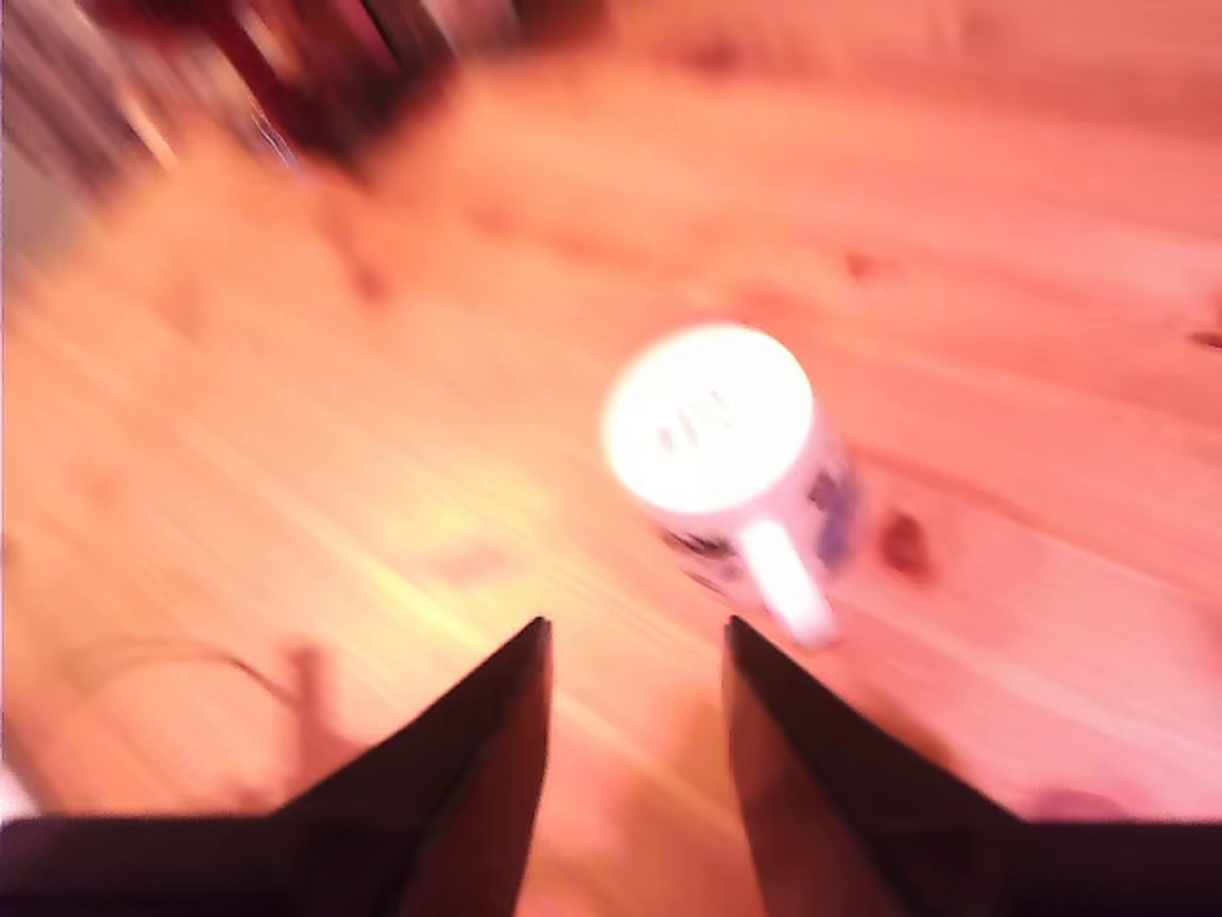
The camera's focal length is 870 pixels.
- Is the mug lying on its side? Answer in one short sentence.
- No, the mug is standing upright.
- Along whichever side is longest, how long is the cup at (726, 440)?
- approximately 11 centimeters
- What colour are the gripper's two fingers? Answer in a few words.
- Dark, nearly black
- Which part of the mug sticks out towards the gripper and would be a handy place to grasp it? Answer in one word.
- Handle
